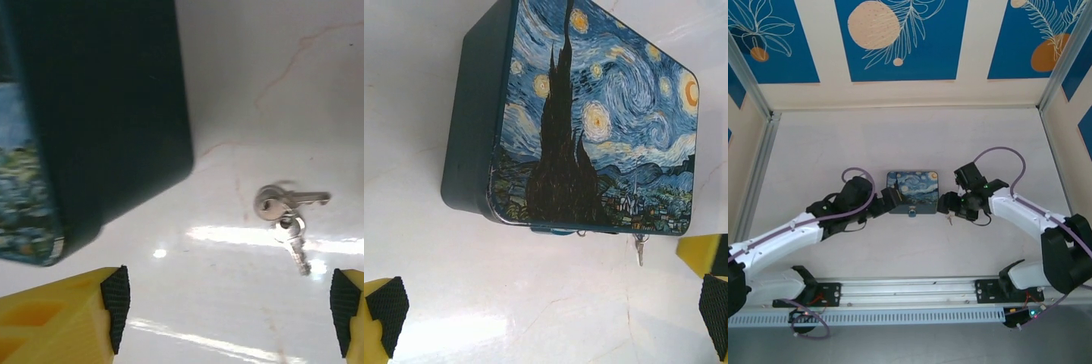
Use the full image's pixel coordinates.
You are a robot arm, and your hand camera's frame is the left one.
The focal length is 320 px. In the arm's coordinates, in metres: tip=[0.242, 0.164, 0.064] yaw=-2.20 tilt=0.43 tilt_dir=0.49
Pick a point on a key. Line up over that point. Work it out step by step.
Key: at (288, 210)
Spot straight below the gripper: (273, 218)
Error right in the picture ~ 0.006 m
Error up in the picture ~ 0.006 m
Picture right, in the arm's axes = (cos(yaw), sin(yaw)) = (cos(-2.20), sin(-2.20)) = (-0.589, -0.808)
Picture up, in the arm's axes = (-sin(yaw), cos(yaw)) = (0.808, -0.589)
Move = error right * picture right + error up * picture up = 0.006 * (-0.589, -0.808) + 0.006 * (0.808, -0.589) = (0.001, -0.008) m
New position = tip + move = (0.242, 0.164) + (0.001, -0.008) = (0.243, 0.156) m
Distance to move = sqrt(0.001**2 + (-0.008)**2) = 0.008 m
Lined up to begin with (within 0.02 m)? 0.008 < 0.02, so yes
